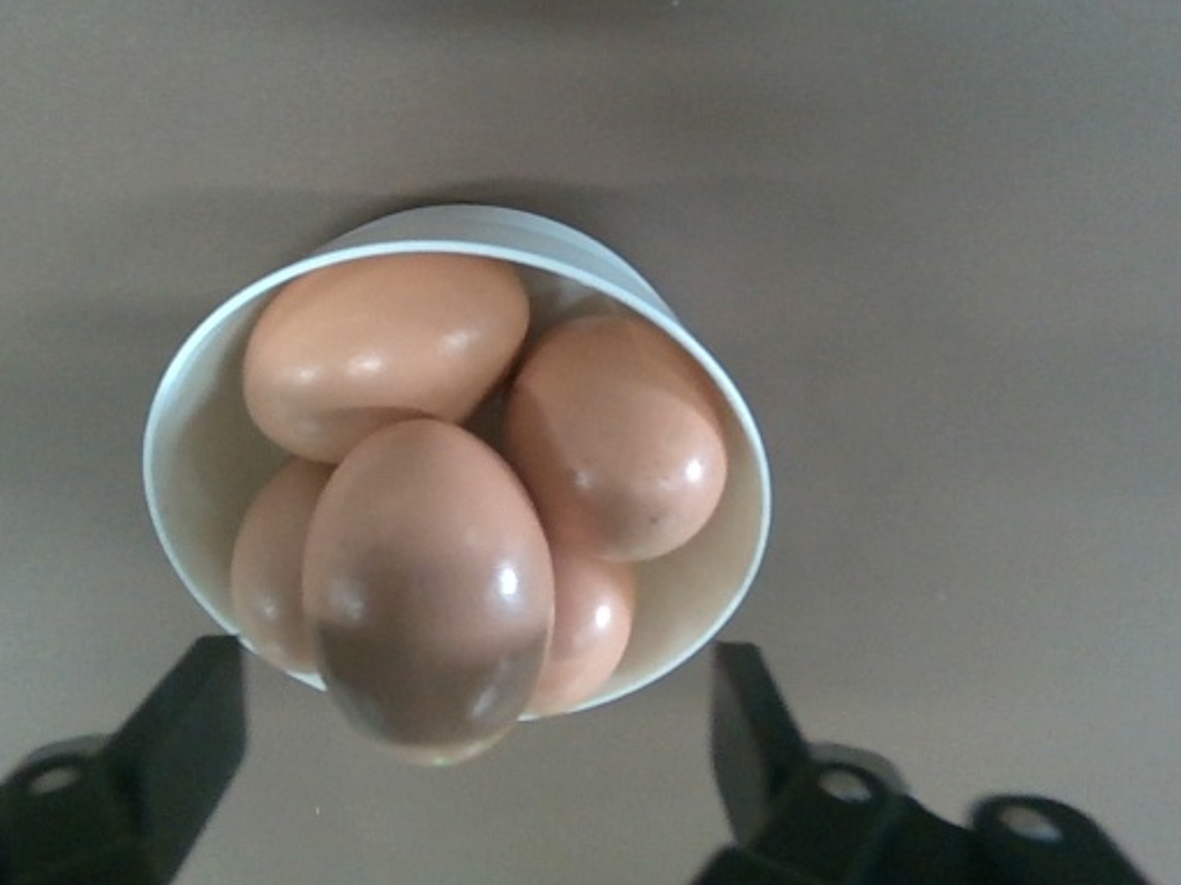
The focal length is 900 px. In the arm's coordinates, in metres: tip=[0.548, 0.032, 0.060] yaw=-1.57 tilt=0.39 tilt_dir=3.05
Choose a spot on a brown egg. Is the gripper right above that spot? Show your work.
Brown egg: pixel (370, 343)
Where the gripper would land: (485, 671)
Offset right in the image ≈ -0.020 m
Offset up in the image ≈ 0.053 m
Image right, in the arm's axes = (cos(yaw), sin(yaw)) = (cos(-1.57), sin(-1.57)) = (0.001, -1.000)
Image up, in the arm's axes = (-sin(yaw), cos(yaw)) = (1.000, 0.001)
Move = offset right × image right + offset up × image up = -0.020 × (0.001, -1.000) + 0.053 × (1.000, 0.001) = (0.053, 0.020) m
New position = tip + move = (0.548, 0.032) + (0.053, 0.020) = (0.601, 0.052) m
Length of the move = √(0.053² + 0.020²) = 0.057 m
Lined up (within 0.02 m)? 0.057 ≥ 0.02, so no
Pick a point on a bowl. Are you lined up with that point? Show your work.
Bowl: pixel (206, 458)
Where the gripper would land: (485, 671)
Offset right in the image ≈ -0.060 m
Offset up in the image ≈ 0.021 m
Image right, in the arm's axes = (cos(yaw), sin(yaw)) = (cos(-1.57), sin(-1.57)) = (0.001, -1.000)
Image up, in the arm's axes = (-sin(yaw), cos(yaw)) = (1.000, 0.001)
Move = offset right × image right + offset up × image up = -0.060 × (0.001, -1.000) + 0.021 × (1.000, 0.001) = (0.021, 0.060) m
New position = tip + move = (0.548, 0.032) + (0.021, 0.060) = (0.569, 0.092) m
Length of the move = √(0.021² + 0.060²) = 0.064 m
Lined up (within 0.02 m)? 0.064 ≥ 0.02, so no
